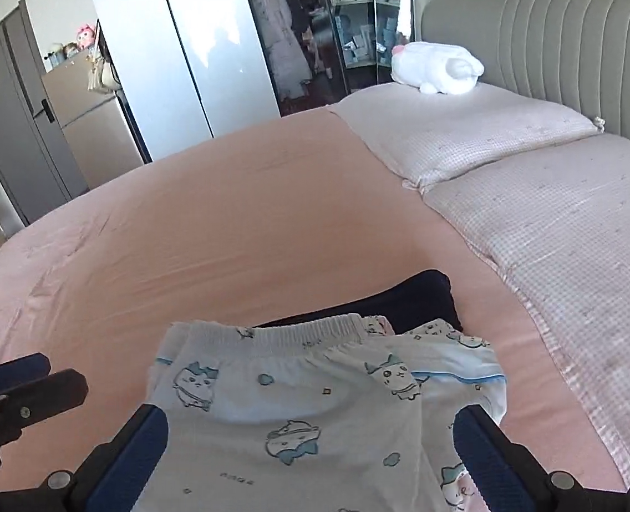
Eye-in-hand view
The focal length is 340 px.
> How far is the dark navy garment @ (x=418, y=293) from where the picture was taken? Answer in inches.
11.9
> For my depth test, please say which of the pale blue shorts @ (x=313, y=420) and the spot at pixel (x=575, y=155) is the farther object.
spot at pixel (x=575, y=155)
> What's the depth of the spot at pixel (x=187, y=107) in this frame? Answer in inches.
64.4
> Is the spot at pixel (x=314, y=18) in excess of 90 inches from the lens? Return a boolean.
false
> What's the camera depth reading for the spot at pixel (x=525, y=141)? Answer in inches.
17.6
> Estimate the distance between the camera and the spot at pixel (x=118, y=451). Answer in inches.
2.7
> Distance of the spot at pixel (x=131, y=91) from the lens? Answer in inches.
59.8
> What distance separates the spot at pixel (x=113, y=471) from the camera? Answer in inches.
2.5
